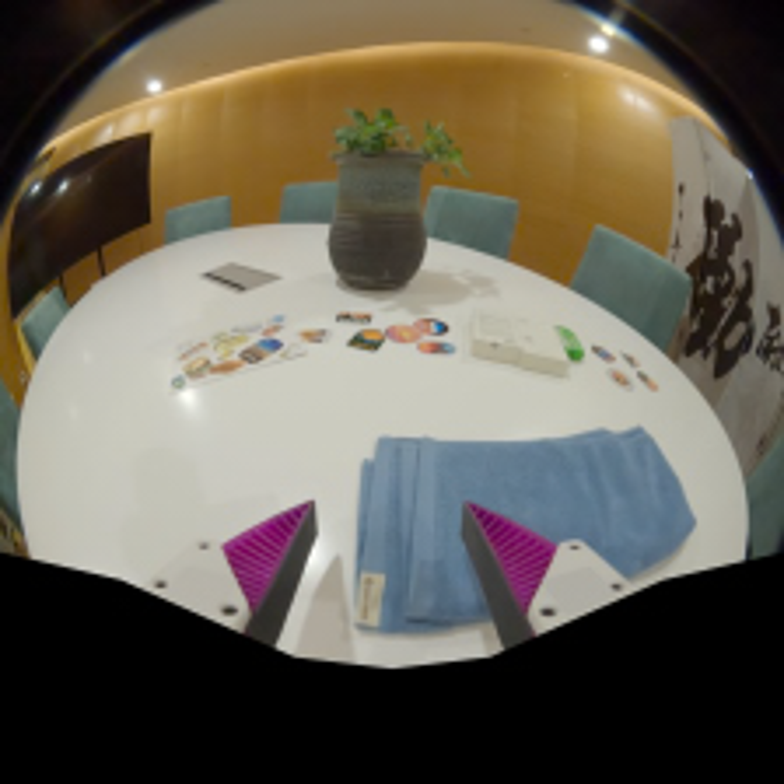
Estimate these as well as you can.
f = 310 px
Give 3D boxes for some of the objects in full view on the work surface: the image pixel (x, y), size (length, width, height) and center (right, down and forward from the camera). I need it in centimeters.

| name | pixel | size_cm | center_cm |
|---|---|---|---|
| blue towel | [390, 477] | [17.1, 5.8, 1.9] | [0.0, 10.4, 22.0] |

